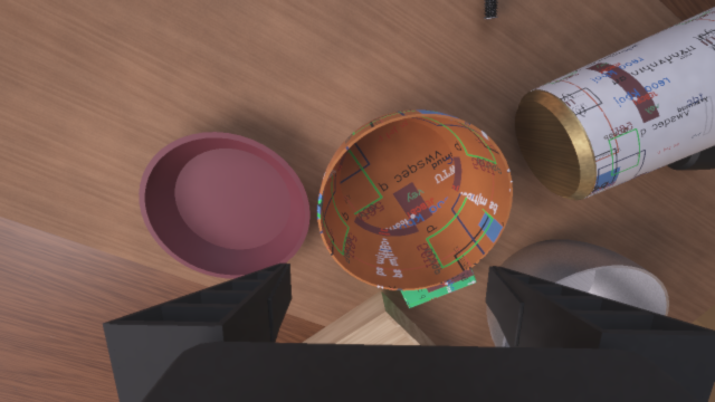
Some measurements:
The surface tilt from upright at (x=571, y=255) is 7 degrees.
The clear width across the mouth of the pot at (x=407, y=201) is 0.101 metres.
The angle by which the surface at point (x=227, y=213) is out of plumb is 90 degrees.
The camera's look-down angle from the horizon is 64 degrees.
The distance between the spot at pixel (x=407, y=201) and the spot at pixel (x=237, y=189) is 0.113 metres.
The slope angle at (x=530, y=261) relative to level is 76 degrees.
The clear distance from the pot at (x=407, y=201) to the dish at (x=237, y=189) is 0.012 metres.
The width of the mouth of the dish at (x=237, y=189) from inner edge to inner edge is 0.095 metres.
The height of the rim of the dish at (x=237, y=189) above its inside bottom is 0.015 metres.
